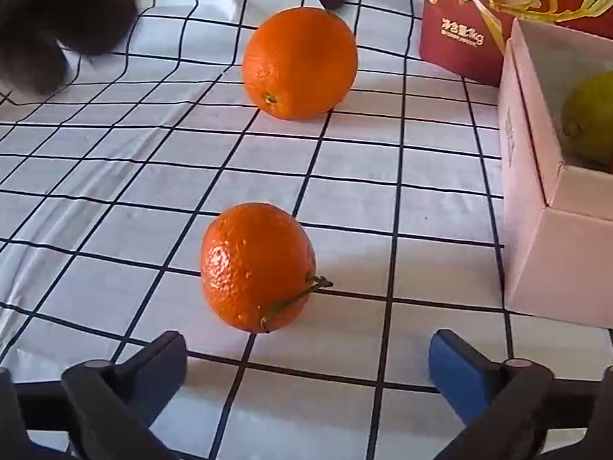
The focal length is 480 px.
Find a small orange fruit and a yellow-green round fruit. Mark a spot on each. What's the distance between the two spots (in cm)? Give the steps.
Small orange fruit: at (299, 68), depth ≈ 25.7 cm
Yellow-green round fruit: at (612, 108), depth ≈ 22.4 cm
Offset across the image ≈ 17.8 cm
Depth offset = 25.7 − 22.4 = 3.3 cm
Total distance = √(offset across the image² + depth offset²) = √(17.8² + 3.3²) = 18.1 cm
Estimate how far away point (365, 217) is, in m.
0.222
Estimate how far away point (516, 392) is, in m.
0.078
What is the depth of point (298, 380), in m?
0.156
